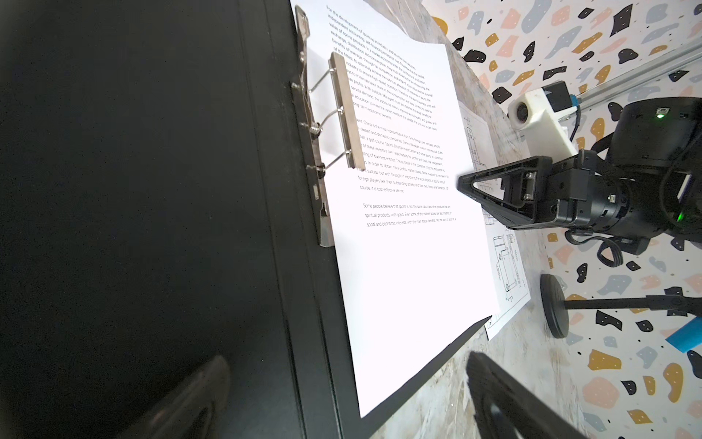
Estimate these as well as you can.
[request] If someone blew on the open folder at pixel (152,190) from the side facing away from the middle of the photo, which way would it drift in the image, left or right?
[reply] right
[request] Which side border of the image, left or right, has less space between it and the open folder at pixel (152,190)?
[reply] left
